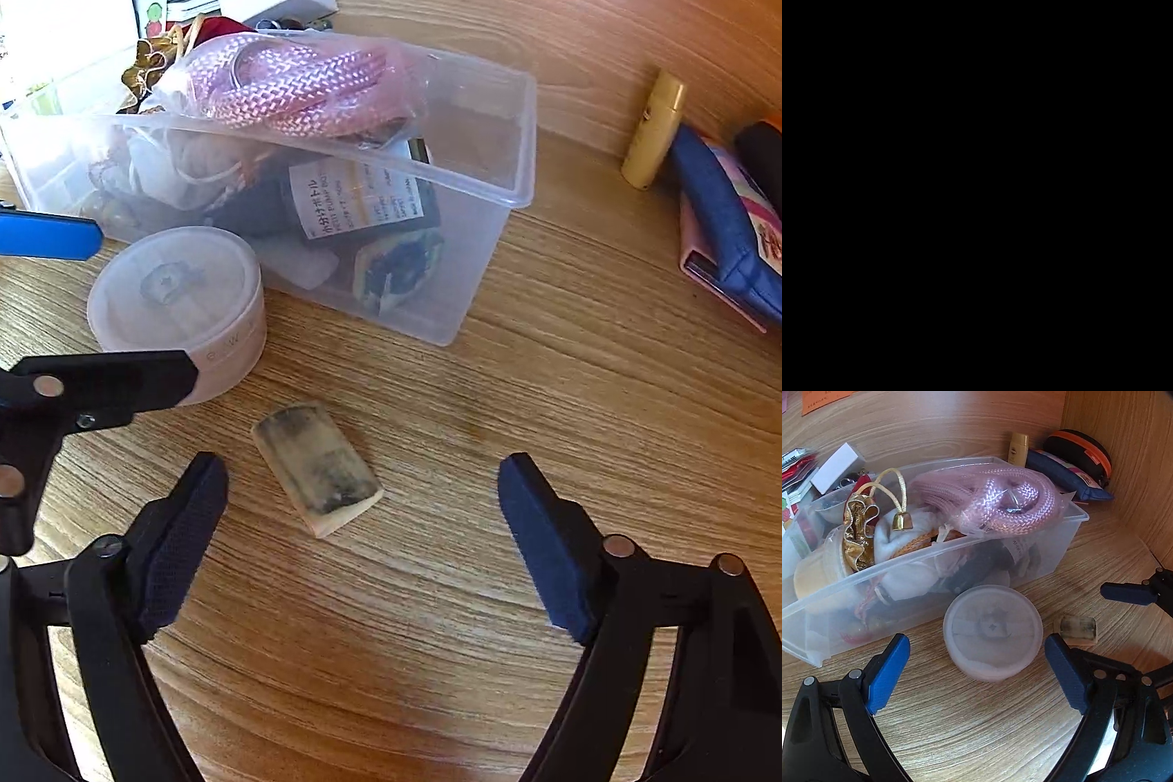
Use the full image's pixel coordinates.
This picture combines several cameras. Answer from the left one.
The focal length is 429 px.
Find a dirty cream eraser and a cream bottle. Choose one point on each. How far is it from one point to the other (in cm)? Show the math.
Dirty cream eraser: pixel (318, 466), depth ≈ 12.0 cm
Cream bottle: pixel (652, 129), depth ≈ 23.3 cm
Difference across the image ≈ 30.4 cm
Depth difference = 23.3 − 12.0 = 11.3 cm
Total distance = √(difference across the image² + depth difference²) = √(30.4² + 11.3²) = 32.4 cm
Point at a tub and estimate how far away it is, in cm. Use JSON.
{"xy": [180, 304], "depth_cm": 13.1}
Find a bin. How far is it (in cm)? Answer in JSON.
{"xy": [477, 182], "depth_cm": 10.4}
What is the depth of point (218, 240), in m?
0.150
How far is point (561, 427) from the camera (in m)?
0.145
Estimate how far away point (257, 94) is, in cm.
9.3
